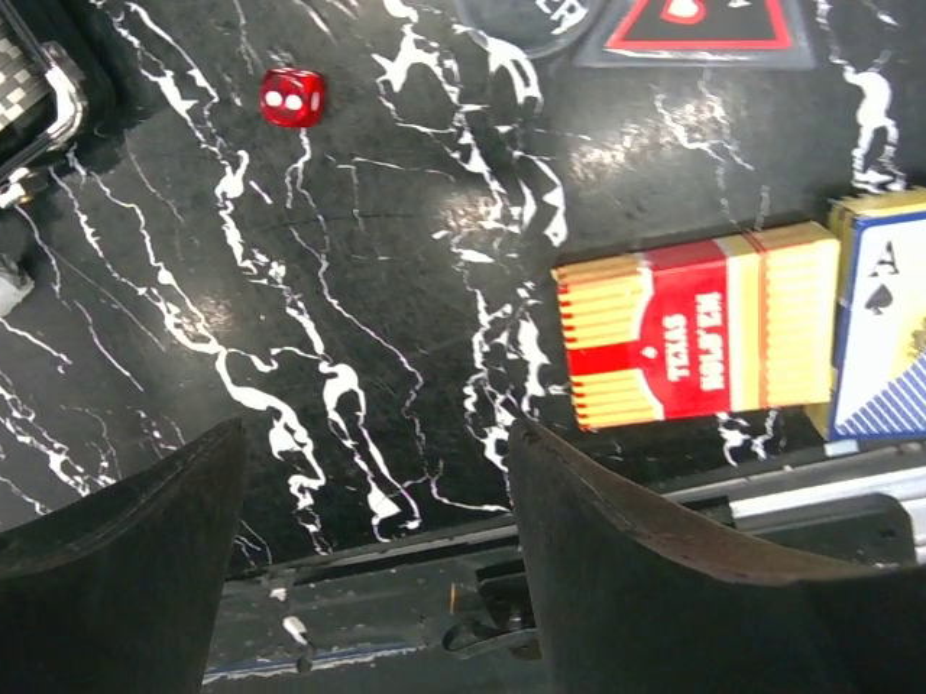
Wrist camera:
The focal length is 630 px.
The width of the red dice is 23 millimetres.
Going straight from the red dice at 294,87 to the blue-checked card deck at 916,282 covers 219 millimetres.
